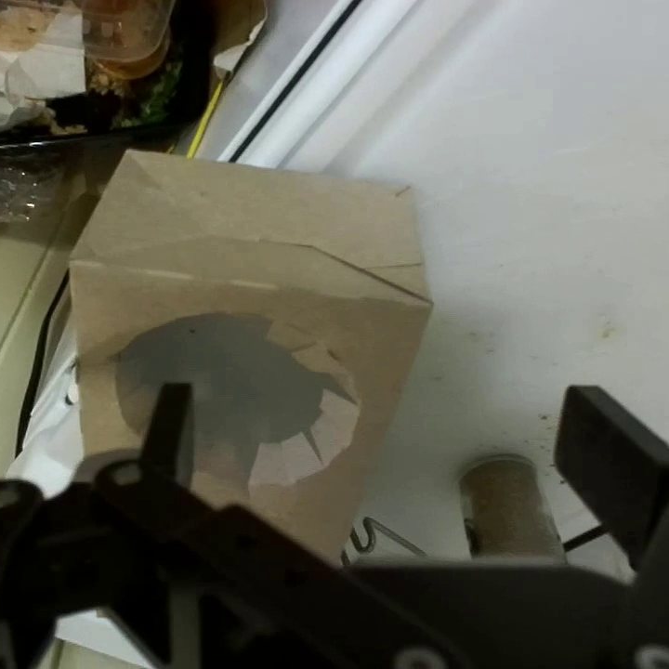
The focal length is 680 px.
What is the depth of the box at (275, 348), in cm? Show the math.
Real size ≈ 10.6 cm
Endpoints: (71, 293), (404, 384)
Size in pixels = √((404 − 71)² + (384 − 293)²) = 345 px
Distance from the camera = focal length × real size / size in pixels = 680 × 10.6 / 345 = 20.9 cm
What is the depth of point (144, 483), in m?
0.11
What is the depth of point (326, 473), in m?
0.24
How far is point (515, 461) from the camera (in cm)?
34.1
